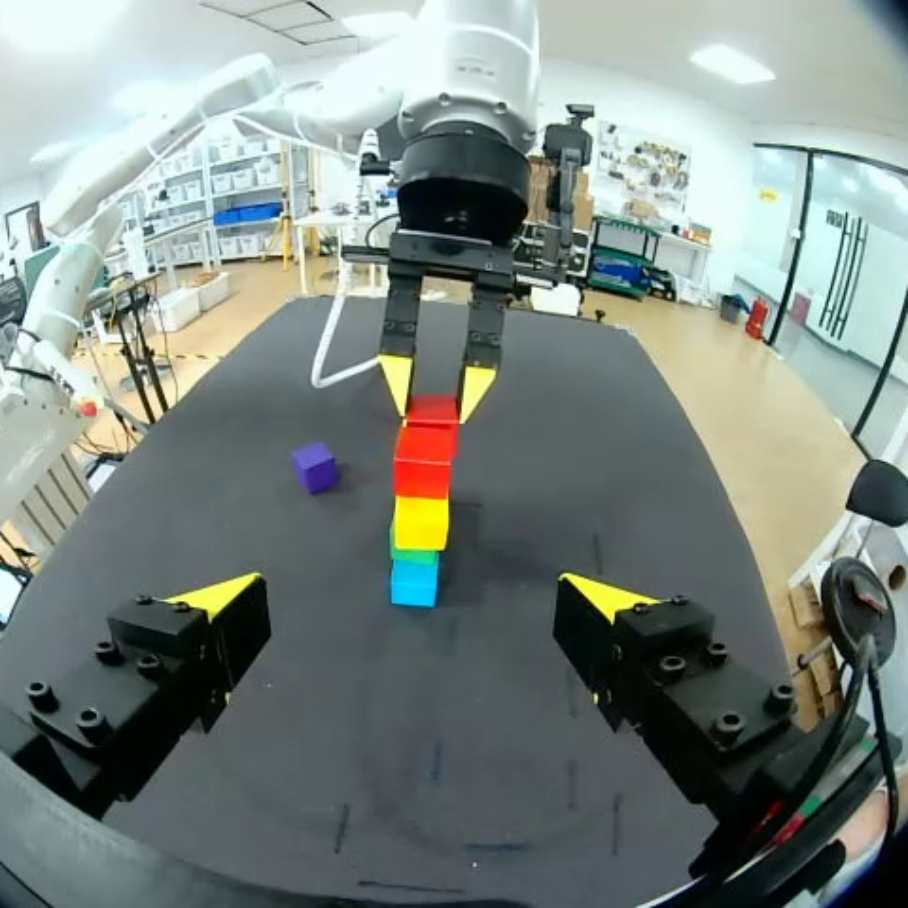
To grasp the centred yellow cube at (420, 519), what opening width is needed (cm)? 3.0 cm.
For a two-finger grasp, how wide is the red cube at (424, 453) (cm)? 2.9 cm.
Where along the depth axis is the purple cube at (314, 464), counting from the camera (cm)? 33.4 cm.
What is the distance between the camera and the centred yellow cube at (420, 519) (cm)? 22.6 cm.
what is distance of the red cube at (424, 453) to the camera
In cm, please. 21.8 cm.
